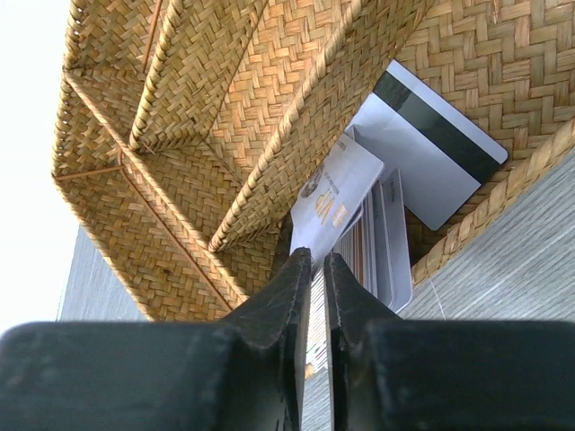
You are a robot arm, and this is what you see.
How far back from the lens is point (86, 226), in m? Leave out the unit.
0.323

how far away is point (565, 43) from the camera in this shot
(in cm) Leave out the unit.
14.7

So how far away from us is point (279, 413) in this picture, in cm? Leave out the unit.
6.6

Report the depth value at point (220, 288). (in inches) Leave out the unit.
13.1

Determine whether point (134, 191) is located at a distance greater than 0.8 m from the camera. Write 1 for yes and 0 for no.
0

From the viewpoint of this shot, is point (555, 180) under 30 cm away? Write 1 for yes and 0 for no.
1

